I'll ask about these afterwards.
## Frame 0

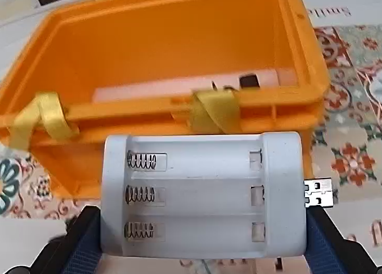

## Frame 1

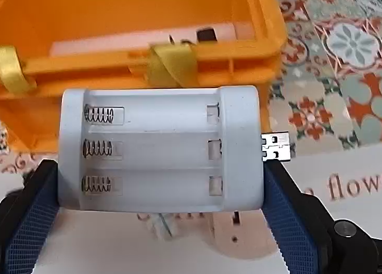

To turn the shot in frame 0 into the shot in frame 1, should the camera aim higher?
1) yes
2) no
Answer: 2
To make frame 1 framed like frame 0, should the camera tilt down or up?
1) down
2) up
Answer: 2
